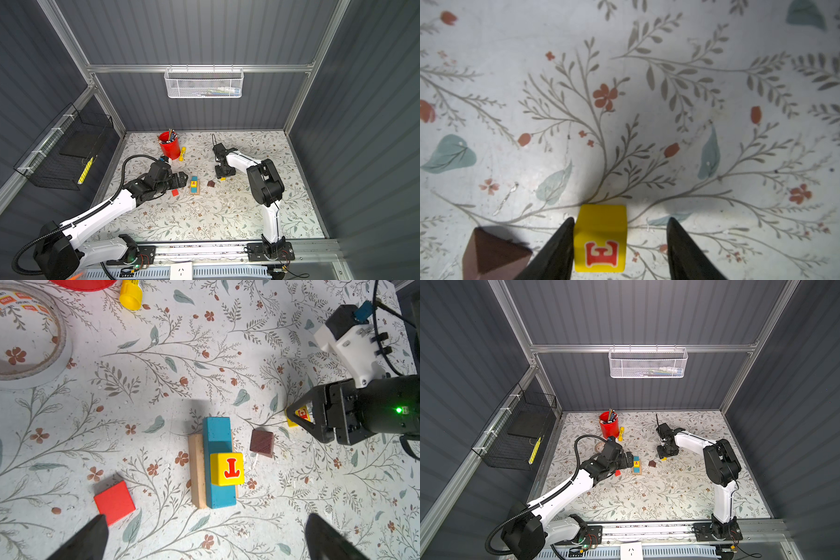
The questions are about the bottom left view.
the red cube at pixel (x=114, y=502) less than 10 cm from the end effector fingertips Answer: No
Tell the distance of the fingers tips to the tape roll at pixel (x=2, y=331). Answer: approx 26.1 cm
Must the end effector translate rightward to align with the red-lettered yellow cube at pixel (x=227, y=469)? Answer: Yes
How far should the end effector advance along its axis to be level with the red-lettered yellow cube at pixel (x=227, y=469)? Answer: About 9.0 cm, forward only.
